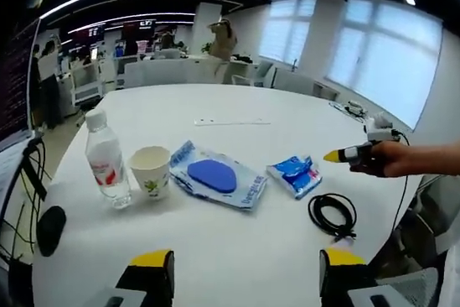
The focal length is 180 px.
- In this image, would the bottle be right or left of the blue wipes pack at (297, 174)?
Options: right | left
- left
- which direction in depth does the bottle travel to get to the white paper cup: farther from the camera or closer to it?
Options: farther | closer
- farther
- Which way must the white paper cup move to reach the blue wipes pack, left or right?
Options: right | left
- right
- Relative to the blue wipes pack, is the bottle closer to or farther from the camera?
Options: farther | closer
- closer
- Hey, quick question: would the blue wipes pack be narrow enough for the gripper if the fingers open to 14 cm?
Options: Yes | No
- Yes
